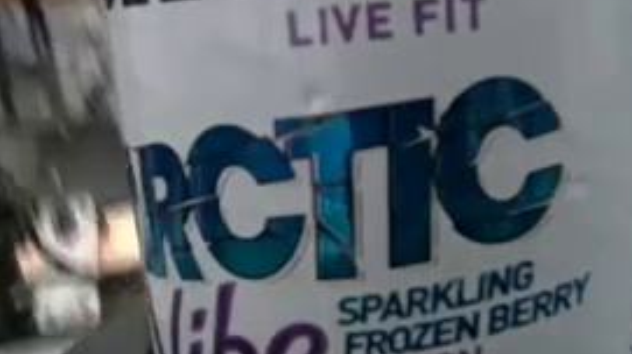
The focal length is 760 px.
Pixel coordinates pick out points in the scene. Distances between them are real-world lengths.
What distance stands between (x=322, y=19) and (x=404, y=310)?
2.5 centimetres

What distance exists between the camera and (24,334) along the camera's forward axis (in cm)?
61.6

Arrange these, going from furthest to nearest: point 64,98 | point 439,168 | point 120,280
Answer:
point 64,98
point 120,280
point 439,168

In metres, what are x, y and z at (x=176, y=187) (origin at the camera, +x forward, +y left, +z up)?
(0.069, 0.013, -0.001)

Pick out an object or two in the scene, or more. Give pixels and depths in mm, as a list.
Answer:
- can [388,147]: 62 mm

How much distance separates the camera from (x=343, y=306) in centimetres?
6.4

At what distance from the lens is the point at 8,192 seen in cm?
55.9

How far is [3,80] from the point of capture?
286.8 centimetres

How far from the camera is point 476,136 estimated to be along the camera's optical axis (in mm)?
63

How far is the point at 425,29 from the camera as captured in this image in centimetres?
6.2

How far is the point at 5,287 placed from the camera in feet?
1.967

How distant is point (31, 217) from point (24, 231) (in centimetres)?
1.3

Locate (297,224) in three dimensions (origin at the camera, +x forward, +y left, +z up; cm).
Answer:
(6.4, 0.2, -0.4)

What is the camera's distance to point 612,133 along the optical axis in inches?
2.62

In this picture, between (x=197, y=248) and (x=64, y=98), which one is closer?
(x=197, y=248)

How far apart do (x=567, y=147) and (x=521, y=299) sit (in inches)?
0.54

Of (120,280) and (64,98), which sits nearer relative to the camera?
(120,280)
